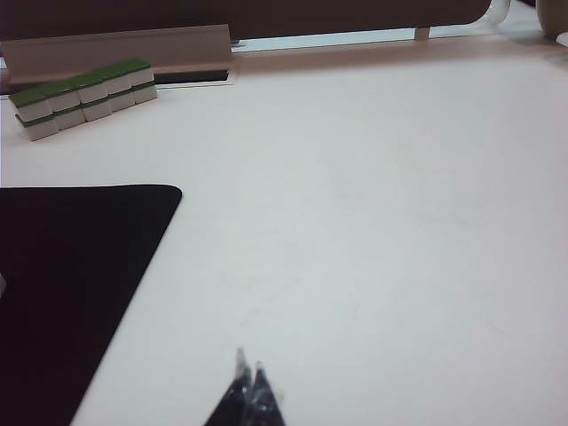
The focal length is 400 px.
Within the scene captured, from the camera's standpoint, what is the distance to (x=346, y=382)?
213 millimetres

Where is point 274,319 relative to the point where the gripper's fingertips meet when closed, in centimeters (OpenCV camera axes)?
(0.0, 2.9, 15.1)

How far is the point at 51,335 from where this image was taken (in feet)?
0.796

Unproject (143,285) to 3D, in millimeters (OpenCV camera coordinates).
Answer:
(-99, 50, 276)

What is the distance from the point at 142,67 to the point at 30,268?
0.326 m

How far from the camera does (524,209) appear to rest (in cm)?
31.6

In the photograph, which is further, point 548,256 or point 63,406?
point 548,256

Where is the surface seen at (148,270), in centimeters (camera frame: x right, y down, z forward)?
(-10.0, 4.2, 28.8)

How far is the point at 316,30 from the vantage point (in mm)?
666

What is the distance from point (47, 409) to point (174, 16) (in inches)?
23.95

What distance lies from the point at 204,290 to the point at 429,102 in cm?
36.1

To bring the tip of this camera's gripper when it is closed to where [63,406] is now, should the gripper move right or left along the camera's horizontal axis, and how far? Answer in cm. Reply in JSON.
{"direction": "left", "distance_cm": 10.7}

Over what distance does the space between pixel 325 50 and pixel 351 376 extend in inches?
23.02

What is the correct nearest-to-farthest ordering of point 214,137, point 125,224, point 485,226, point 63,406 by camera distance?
1. point 63,406
2. point 485,226
3. point 125,224
4. point 214,137

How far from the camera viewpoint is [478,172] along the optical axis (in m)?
0.362

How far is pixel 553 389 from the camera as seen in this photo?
20.3 centimetres

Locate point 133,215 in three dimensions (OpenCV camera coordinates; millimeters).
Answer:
(-129, 3, 335)

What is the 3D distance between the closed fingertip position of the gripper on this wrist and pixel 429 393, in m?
0.147

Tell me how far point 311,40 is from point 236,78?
20.1 cm

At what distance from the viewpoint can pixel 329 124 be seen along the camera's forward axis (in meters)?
0.456

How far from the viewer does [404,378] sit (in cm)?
21.3

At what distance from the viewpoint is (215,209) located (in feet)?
1.116

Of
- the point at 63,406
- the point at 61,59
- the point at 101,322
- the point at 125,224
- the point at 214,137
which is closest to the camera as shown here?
the point at 63,406

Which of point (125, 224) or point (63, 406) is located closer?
point (63, 406)

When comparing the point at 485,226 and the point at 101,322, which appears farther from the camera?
the point at 485,226

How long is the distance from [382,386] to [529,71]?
1.693ft

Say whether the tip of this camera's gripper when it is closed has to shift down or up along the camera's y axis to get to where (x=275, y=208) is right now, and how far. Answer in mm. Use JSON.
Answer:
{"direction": "up", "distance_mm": 40}
